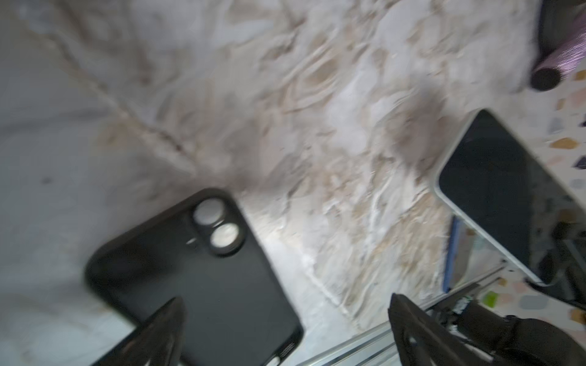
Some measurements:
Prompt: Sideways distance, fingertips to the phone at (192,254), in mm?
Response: 54 left

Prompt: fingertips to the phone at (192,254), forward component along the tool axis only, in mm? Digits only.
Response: 30

